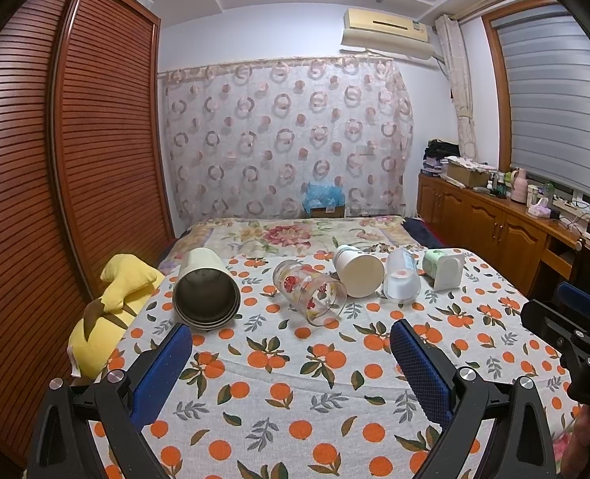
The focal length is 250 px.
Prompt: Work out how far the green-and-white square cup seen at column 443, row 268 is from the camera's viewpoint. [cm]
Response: 35 centimetres.

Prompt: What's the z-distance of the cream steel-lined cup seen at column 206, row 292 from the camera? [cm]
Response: 34 centimetres.

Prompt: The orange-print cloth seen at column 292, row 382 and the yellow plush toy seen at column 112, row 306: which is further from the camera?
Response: The yellow plush toy.

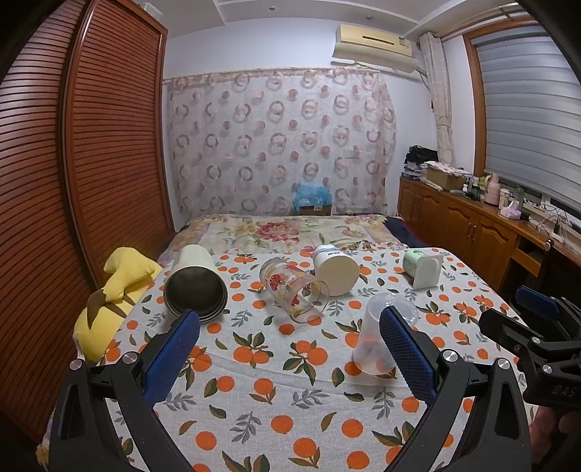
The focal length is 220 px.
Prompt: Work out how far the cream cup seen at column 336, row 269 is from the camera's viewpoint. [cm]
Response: 34 centimetres.

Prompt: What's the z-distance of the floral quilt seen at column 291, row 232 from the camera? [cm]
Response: 132 centimetres.

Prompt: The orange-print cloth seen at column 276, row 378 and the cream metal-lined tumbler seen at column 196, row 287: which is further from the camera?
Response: The cream metal-lined tumbler.

